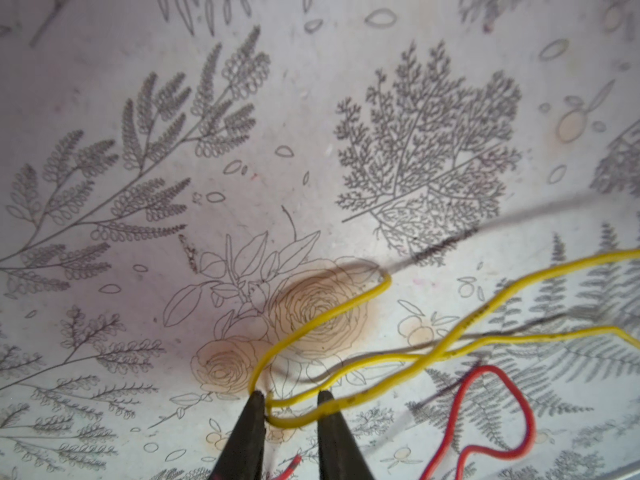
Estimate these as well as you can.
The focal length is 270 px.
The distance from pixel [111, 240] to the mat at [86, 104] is 3.6 centimetres.
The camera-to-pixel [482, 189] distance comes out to 9.6 centimetres.
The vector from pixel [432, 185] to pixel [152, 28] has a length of 8.9 centimetres.
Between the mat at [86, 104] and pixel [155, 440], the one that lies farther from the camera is pixel [155, 440].
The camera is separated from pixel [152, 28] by 6.6 centimetres.
